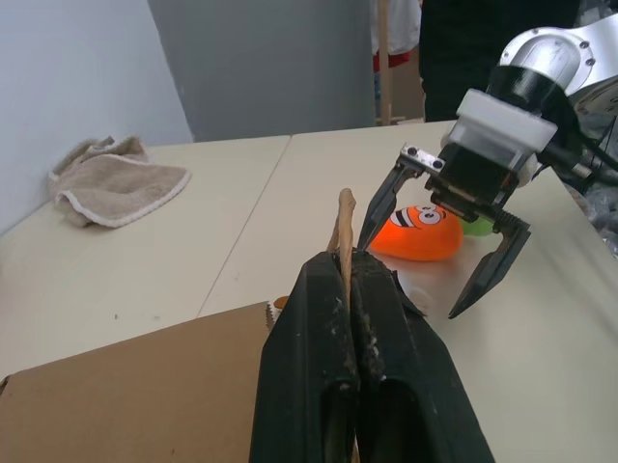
* **the carrot toy located at (418, 230) or the spot at pixel (308, 263) in front:** the spot at pixel (308, 263)
* **depth reading for the bag handle located at (343, 224):** 90 millimeters
* **less depth (the spot at pixel (335, 280) vs the spot at pixel (165, 164)):** the spot at pixel (335, 280)
* **depth reading for the spot at pixel (455, 206):** 252 millimeters
* **the spot at pixel (84, 186) z-depth:** 561 millimeters
* **the spot at pixel (486, 128) depth (from camera):** 203 millimeters
* **distance camera to the spot at pixel (532, 160):** 211 millimeters
